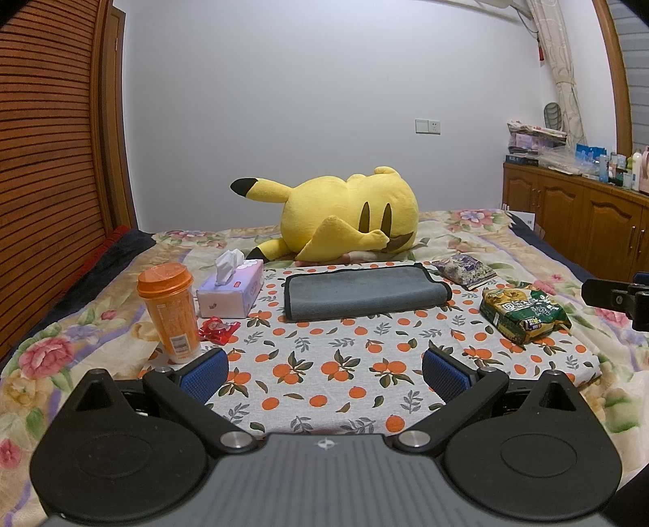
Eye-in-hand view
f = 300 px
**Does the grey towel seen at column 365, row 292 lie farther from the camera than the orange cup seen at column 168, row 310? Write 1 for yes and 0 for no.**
1

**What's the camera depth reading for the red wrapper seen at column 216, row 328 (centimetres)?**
It's roughly 45.9 cm from the lens.

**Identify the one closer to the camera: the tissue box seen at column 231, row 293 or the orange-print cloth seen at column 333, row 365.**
The orange-print cloth, it seems.

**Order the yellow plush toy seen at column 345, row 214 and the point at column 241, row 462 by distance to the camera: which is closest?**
The point at column 241, row 462, by the look of it.

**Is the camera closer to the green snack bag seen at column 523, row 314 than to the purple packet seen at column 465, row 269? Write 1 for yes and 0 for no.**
1

